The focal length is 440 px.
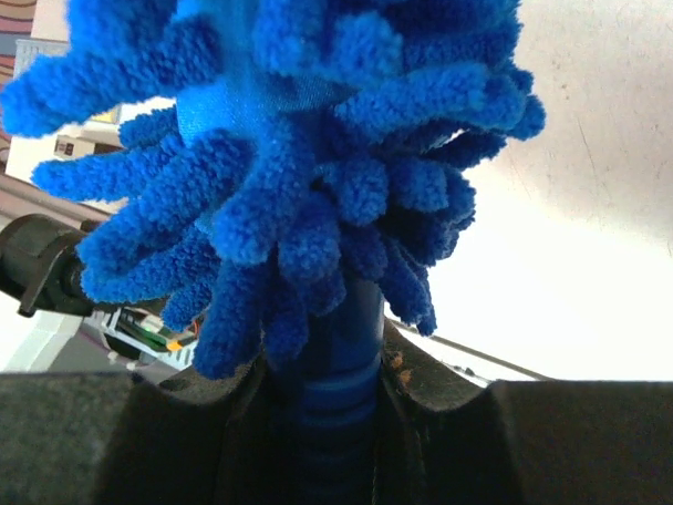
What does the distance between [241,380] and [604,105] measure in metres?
0.362

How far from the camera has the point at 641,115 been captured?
0.325 m

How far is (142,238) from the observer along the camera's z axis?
0.219 feet

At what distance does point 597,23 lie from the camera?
33.4 cm

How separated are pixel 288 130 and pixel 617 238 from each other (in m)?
0.342

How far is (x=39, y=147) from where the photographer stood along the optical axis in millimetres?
525

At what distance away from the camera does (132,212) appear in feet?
0.217

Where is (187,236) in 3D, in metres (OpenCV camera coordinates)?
(-0.027, -0.003, 0.078)

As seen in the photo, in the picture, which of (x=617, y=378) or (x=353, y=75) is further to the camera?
(x=617, y=378)

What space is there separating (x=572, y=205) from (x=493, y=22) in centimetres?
31.2

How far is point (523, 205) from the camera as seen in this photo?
35.2 cm

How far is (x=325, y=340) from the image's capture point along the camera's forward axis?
0.087 metres

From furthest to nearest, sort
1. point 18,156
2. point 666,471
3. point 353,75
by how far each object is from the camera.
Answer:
point 18,156 > point 353,75 > point 666,471

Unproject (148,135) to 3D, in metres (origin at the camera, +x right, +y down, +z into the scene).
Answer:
(-0.035, -0.022, 0.081)

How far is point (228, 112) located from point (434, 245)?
0.044m

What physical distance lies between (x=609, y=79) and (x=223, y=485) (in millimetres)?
387

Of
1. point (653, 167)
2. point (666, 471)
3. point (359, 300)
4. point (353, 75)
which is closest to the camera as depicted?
point (666, 471)

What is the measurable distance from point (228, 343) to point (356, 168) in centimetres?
3.5

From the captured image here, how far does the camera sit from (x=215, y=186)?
0.069m

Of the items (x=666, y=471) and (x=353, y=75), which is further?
(x=353, y=75)

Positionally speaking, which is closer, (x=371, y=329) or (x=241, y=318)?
(x=241, y=318)

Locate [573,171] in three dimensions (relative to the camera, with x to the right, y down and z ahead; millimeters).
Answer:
(184, -63, 340)

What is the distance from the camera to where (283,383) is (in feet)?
0.298
